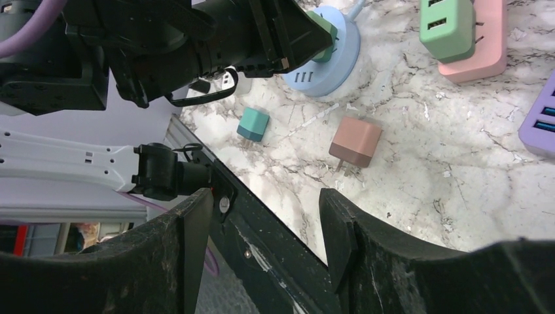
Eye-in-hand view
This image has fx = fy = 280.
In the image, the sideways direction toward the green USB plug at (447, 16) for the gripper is right.
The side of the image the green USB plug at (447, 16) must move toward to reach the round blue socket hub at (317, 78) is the left.
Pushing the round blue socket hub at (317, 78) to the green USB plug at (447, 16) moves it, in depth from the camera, closer
